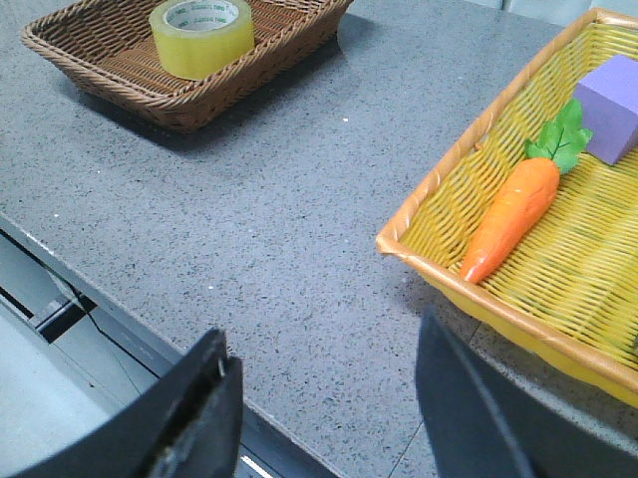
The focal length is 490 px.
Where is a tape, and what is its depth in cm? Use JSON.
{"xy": [200, 35], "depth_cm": 50.7}
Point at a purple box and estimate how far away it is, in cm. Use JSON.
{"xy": [608, 92], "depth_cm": 40.9}
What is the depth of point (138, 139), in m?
0.49
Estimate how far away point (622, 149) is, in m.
0.42
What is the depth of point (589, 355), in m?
0.26
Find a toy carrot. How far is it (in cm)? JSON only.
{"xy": [525, 194], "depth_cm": 37.6}
